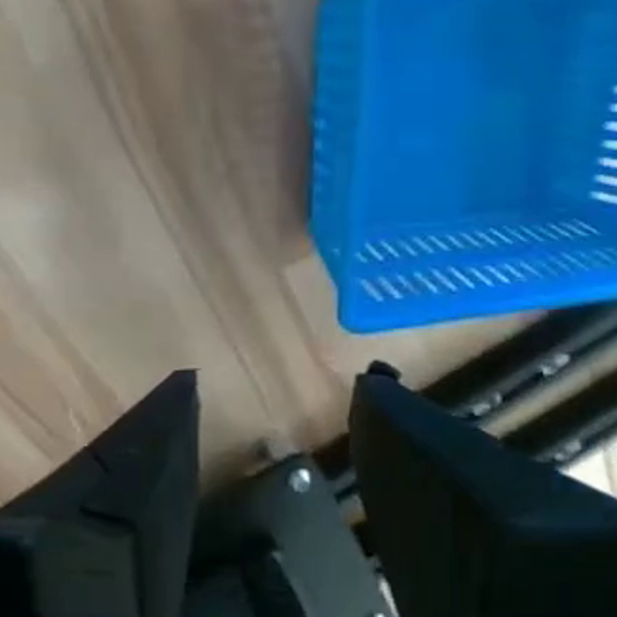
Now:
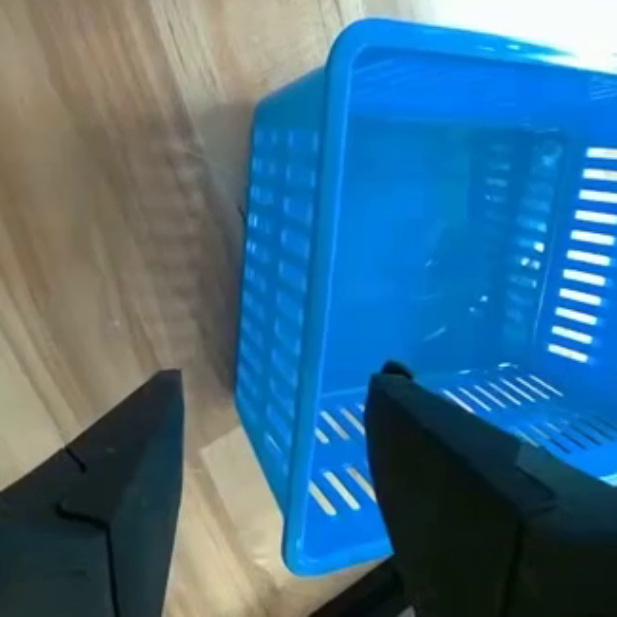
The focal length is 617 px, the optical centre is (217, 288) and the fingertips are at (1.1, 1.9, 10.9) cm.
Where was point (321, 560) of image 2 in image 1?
[369, 322]
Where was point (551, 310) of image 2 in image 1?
[594, 160]
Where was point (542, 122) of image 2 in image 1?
out of view
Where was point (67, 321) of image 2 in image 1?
[182, 165]
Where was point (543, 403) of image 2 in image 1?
[581, 240]
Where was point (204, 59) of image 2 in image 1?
out of view
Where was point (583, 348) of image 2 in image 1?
out of view
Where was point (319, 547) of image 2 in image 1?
[368, 316]
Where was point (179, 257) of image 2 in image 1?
[264, 114]
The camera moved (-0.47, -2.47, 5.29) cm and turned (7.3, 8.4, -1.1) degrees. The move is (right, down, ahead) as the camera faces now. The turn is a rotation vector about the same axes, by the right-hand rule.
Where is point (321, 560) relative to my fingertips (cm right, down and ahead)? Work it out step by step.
Same point in image 1: (369, 322)
Lens distortion: small
Corrected for the turn = (369, 322) rotated by (-7.3, -8.4, 1.1) degrees = (276, 402)
Disparity in y = 402 - 560 = -158 px
Pixels from centre = 402 - 288 = 114 px
Depth = (focal length * move down - pixels from centre * move ahead) / disparity = (617 * (-2.47) - 114 * 5.29) / (-158) = (-1523.99 - 603.06) / (-158) = -2127.05 / (-158) = 13.5 cm
Right of the camera = (x - centre x) * depth / focal length = (321 - 217) * 13.5 / 617 = 2.3 cm
Down from the camera = (y - centre y) * depth / focal length = (560 - 288) * 13.5 / 617 = 6.0 cm
From the fingertips = (right, down, depth) - fingertips = (2.3, 6.0, 13.5) - (1.1, 1.9, 10.9) = (1.2, 4.1, 2.6) cm
Between the fingers? no
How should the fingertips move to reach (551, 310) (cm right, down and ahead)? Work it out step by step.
Same point in image 1: (594, 160)
Lens distortion: small
Corrected for the turn = (594, 160) rotated by (-7.3, -8.4, 1.1) degrees = (476, 252)
Disparity in x = 476 - 551 = -75 px
Pixels from centre = 476 - 217 = 259 px
Depth = (focal length * move right - pixels from centre * move ahead) / disparity = (617 * (-0.47) - 259 * 5.29) / (-75) = (-289.99 - 1370.11) / (-75) = -1660.1 / (-75) = 22.1 cm
Right of the camera = (x - centre x) * depth / focal length = (551 - 217) * 22.1 / 617 = 12.0 cm
Down from the camera = (y - centre y) * depth / focal length = (310 - 288) * 22.1 / 617 = 0.8 cm
From the fingertips = (right, down, depth) - fingertips = (12.0, 0.8, 22.1) - (1.1, 1.9, 10.9) = (10.9, -1.1, 11.2) cm
Between the fingers? no
